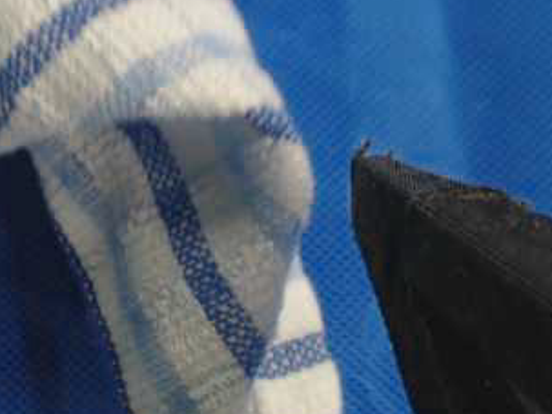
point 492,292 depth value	11.5 centimeters.
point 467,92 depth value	21.5 centimeters.
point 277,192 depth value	17.6 centimeters.
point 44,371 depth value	19.4 centimeters.
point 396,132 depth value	21.0 centimeters.
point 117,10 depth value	17.4 centimeters.
